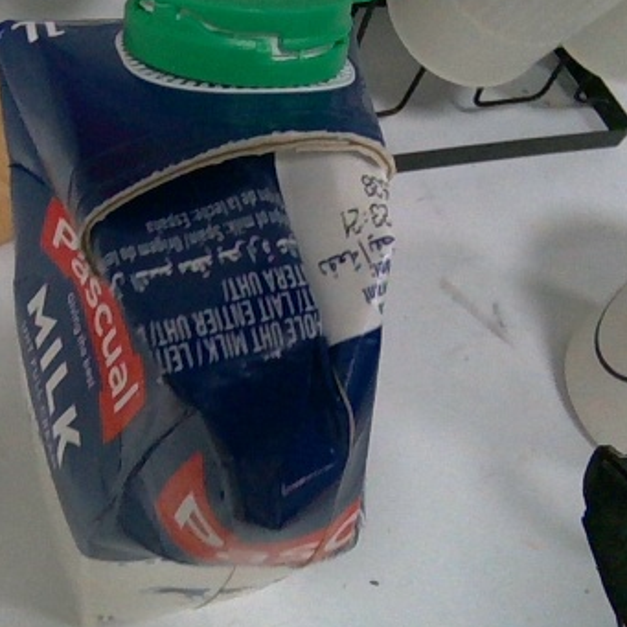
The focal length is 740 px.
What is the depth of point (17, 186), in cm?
14.6
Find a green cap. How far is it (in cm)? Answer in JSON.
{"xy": [230, 19], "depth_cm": 8.9}
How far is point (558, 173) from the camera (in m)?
0.382
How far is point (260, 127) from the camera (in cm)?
8.5
